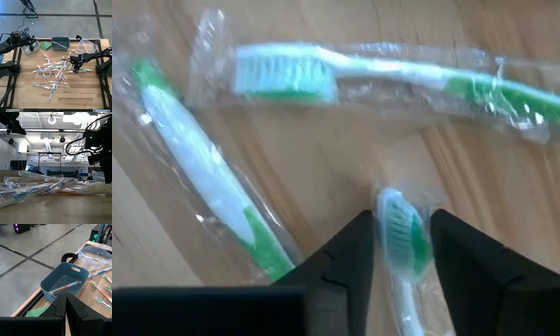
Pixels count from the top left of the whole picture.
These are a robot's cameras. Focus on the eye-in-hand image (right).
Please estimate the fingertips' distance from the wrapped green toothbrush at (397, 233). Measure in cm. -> 0.9 cm
